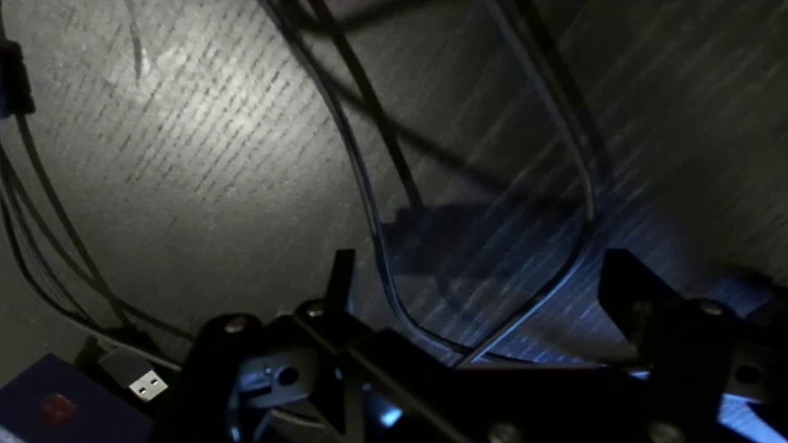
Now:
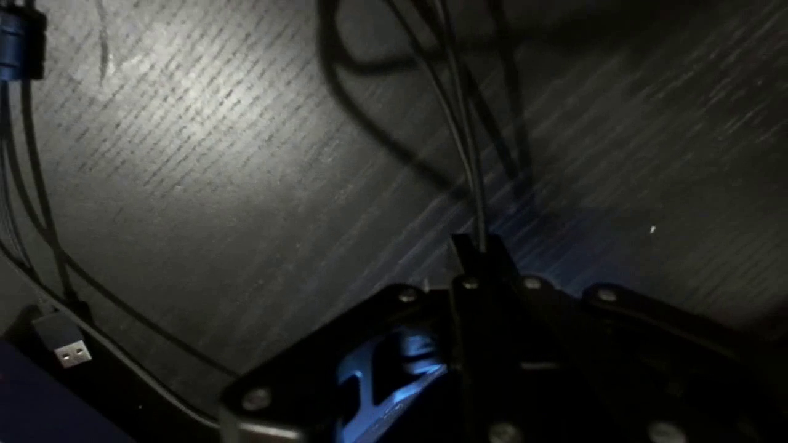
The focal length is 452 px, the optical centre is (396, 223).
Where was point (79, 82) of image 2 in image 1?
[114, 85]
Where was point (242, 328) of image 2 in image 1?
hidden
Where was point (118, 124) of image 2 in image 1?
[160, 127]
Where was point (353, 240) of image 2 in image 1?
[429, 227]
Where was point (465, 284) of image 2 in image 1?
on the gripper
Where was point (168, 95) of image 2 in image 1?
[210, 86]
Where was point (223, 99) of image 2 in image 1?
[269, 84]
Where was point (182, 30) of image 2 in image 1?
[216, 10]
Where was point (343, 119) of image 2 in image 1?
[406, 88]
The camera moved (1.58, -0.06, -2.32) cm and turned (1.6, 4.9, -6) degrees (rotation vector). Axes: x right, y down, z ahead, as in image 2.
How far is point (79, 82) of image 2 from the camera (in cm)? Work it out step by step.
In image 1: (114, 85)
Lens distortion: small
With the camera's turn undone = (114, 85) rotated by (-1.6, -4.9, 6) degrees = (77, 59)
Disparity in y = 59 − 82 = -23 px
Pixels from centre = 59 − 223 = -164 px
Depth = (focal length × move down − pixels from centre × move ahead) / disparity = (452 × (-0.06) − (-164) × (-2.32)) / (-23) = (-27.12 − 380.48) / (-23) = -407.6 / (-23) = 17.7 cm
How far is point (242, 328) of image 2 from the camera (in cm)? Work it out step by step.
In image 1: hidden, so can't triangulate
Estimated depth ≈ 21.3 cm
